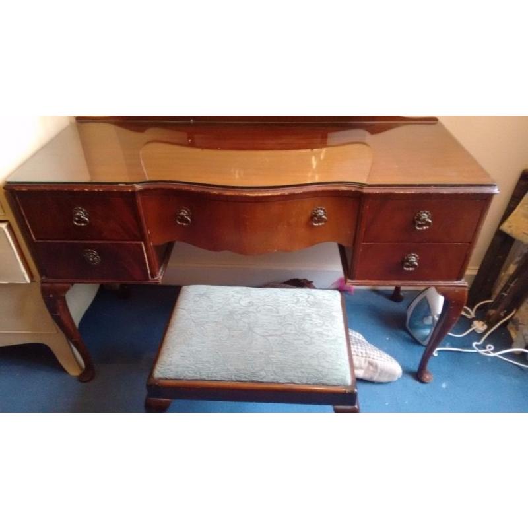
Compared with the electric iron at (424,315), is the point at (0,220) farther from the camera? No
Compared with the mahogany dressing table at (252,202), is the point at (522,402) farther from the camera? Yes
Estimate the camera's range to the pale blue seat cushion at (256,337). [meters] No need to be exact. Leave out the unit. 1.20
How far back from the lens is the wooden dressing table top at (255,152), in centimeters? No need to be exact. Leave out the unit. 131
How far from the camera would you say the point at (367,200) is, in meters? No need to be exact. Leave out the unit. 1.15
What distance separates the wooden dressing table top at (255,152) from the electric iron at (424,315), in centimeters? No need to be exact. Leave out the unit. 88
